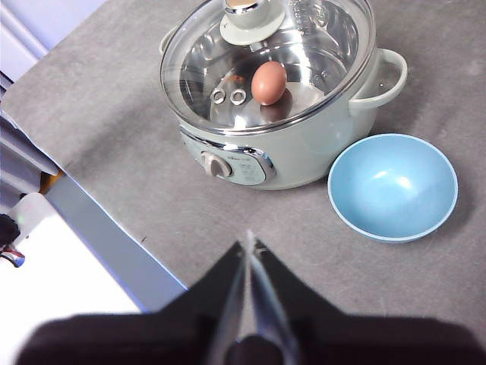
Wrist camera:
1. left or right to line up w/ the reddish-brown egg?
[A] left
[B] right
B
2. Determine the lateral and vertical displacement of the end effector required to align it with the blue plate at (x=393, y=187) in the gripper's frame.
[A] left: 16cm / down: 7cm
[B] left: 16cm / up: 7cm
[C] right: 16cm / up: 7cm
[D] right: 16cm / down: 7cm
D
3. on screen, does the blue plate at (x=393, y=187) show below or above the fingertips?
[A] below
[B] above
B
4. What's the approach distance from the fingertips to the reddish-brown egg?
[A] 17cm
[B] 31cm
B
